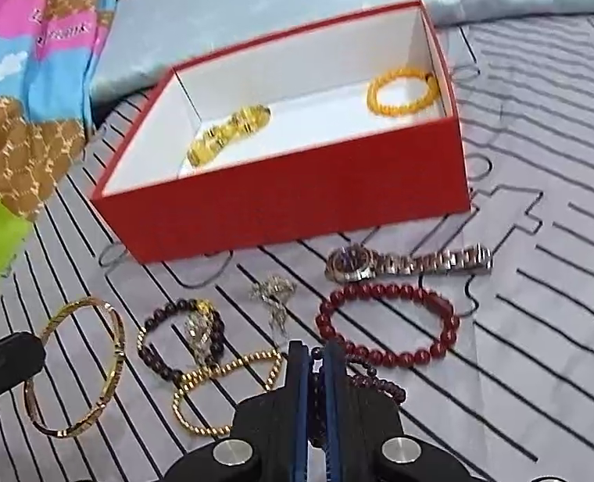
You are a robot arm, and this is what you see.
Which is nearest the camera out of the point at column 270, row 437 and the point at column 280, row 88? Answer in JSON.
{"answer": "point at column 270, row 437"}

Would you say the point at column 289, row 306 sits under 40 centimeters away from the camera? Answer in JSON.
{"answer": true}

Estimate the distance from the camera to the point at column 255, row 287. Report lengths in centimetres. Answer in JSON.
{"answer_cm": 28.4}

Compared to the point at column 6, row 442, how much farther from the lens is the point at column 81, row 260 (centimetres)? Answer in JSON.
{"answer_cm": 9.9}

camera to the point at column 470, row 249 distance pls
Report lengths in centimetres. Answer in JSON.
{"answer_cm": 24.0}

